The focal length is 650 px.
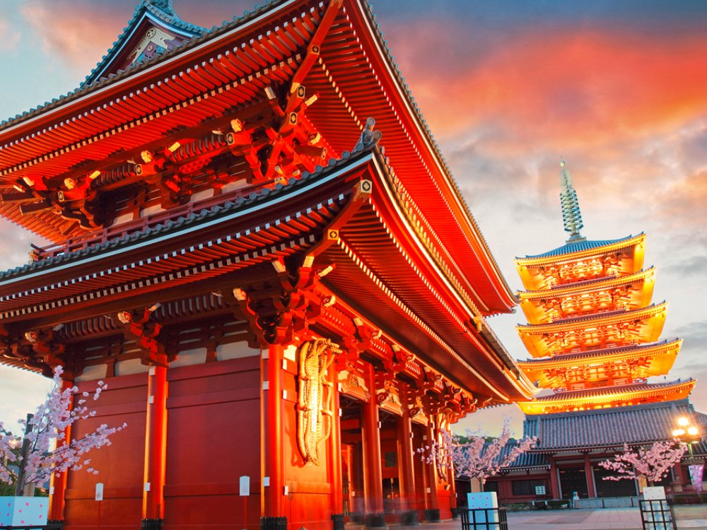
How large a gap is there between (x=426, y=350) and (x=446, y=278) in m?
7.66

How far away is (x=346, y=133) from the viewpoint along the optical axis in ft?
62.0

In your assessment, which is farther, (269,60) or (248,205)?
(269,60)

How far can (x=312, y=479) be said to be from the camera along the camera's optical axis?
1676 centimetres

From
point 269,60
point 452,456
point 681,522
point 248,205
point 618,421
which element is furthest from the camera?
point 618,421

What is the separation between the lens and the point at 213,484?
51.2 ft

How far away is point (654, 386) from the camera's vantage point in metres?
54.6

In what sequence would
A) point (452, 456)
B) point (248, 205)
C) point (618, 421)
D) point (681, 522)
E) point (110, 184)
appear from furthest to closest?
point (618, 421) → point (452, 456) → point (681, 522) → point (110, 184) → point (248, 205)

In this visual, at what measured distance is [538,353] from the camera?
60782 mm

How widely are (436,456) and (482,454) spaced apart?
15869 mm

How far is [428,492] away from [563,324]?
31.8 metres

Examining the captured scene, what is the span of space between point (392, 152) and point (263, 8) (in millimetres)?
6903

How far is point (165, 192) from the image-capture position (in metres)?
18.8

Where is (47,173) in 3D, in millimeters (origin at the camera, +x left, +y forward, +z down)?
(9488, 19282, -2840)

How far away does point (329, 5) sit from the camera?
1398cm

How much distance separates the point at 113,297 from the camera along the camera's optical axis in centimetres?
1600

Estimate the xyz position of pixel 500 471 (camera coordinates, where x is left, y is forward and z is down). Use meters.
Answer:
(-11.24, 52.66, 15.97)

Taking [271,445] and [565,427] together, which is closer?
[271,445]

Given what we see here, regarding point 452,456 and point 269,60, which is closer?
point 269,60

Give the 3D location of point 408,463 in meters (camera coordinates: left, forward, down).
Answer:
(-2.02, 25.03, 7.39)

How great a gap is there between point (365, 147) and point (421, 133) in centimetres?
757

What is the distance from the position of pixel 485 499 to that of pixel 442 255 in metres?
10.3

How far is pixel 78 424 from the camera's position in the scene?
59.4 ft
